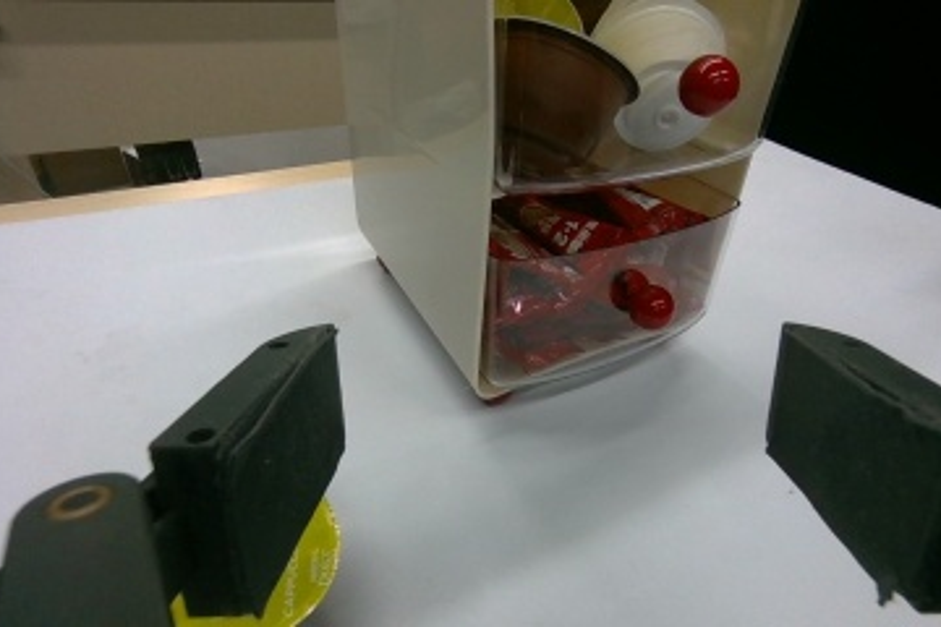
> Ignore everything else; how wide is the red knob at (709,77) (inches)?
0.7 inches wide.
